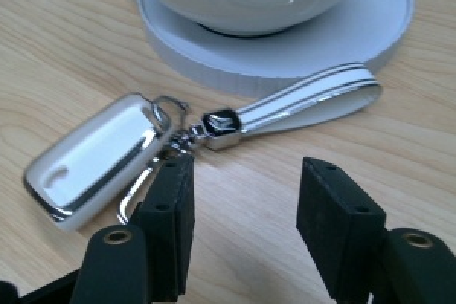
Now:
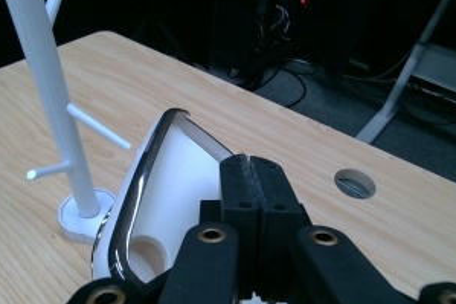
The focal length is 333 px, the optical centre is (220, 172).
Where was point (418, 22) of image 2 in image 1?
out of view
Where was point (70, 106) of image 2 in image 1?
out of view
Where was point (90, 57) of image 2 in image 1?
out of view
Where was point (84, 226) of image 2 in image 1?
out of view
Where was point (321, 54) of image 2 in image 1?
out of view
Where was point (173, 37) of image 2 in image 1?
out of view
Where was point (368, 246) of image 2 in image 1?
out of view
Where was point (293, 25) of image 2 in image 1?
out of view
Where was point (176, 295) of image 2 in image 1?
on the gripper
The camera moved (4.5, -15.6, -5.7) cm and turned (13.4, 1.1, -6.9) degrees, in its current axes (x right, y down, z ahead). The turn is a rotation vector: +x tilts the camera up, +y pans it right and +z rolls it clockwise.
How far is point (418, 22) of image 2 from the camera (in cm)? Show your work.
Match in image 1: out of view, so can't triangulate
Depth ≈ 159.3 cm
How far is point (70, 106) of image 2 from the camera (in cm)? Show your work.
Match in image 1: out of view, so can't triangulate
Depth ≈ 24.2 cm
